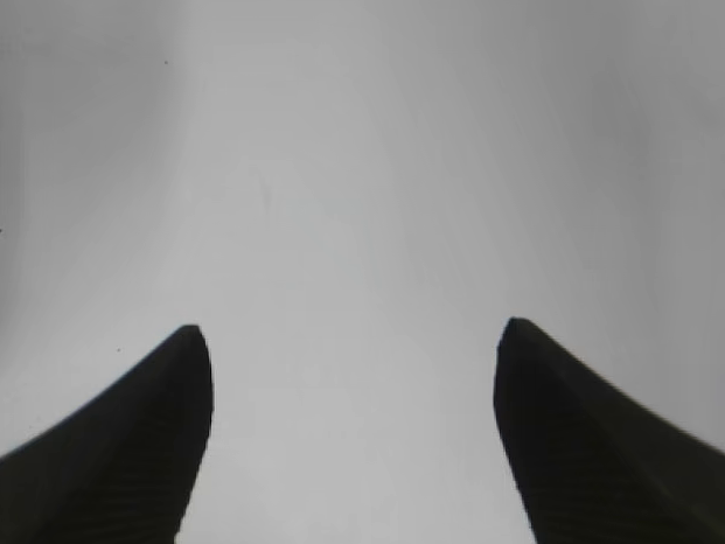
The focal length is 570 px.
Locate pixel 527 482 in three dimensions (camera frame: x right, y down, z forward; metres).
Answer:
(0.030, 0.039, 0.108)

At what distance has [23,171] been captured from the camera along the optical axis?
0.30 meters

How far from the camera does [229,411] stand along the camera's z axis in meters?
0.31

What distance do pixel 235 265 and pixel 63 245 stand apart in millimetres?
89

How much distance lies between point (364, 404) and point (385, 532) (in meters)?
0.07

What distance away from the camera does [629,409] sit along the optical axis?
0.09 meters

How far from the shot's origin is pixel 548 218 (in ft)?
1.04

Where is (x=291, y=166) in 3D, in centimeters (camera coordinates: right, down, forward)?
(-3.9, -5.7, 30.9)

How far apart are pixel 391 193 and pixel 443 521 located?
0.587 ft

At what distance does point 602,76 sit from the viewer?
31.8 cm

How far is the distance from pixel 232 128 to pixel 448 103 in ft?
0.39

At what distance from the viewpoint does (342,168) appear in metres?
0.31

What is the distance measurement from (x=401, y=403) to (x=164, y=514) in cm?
22.7

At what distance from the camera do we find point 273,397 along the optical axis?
31.0cm

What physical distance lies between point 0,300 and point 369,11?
249 millimetres

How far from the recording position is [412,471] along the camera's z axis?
314 mm

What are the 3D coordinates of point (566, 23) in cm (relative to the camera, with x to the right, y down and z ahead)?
(11.4, -13.9, 31.7)

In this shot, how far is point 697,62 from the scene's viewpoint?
0.32 m
